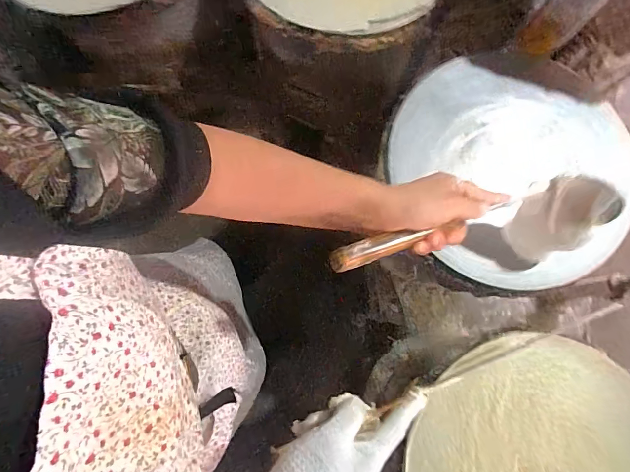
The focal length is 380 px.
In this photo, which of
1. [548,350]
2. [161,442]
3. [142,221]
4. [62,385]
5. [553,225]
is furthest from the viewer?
[142,221]

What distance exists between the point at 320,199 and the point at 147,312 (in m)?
0.18

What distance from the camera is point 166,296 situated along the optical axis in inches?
19.23

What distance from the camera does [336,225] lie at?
1.254 ft

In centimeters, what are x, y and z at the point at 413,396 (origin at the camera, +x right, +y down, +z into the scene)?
(10.4, 16.9, 39.8)

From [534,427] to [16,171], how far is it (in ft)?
2.04

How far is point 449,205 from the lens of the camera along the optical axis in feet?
1.22

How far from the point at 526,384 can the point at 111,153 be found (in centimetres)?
56.9

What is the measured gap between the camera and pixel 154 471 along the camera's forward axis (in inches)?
10.74

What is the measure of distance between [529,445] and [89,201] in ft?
1.92

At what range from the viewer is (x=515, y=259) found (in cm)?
55.2

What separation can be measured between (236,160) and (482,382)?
0.44 meters

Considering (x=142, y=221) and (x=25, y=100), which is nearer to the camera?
(x=25, y=100)

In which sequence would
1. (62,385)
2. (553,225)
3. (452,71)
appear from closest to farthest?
(62,385) < (553,225) < (452,71)

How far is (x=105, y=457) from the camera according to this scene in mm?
244

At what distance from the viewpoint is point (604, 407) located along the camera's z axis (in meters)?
0.52

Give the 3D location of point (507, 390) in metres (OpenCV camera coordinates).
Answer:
(0.265, 0.212, 0.517)

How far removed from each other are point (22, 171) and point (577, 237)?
0.57 meters

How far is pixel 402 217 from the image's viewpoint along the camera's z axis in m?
0.37

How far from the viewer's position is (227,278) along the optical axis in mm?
848

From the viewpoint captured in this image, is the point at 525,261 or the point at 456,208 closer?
the point at 456,208

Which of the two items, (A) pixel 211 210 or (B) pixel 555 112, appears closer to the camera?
(A) pixel 211 210

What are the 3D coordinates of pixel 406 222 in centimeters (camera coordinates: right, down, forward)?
(9.1, -1.4, 37.3)
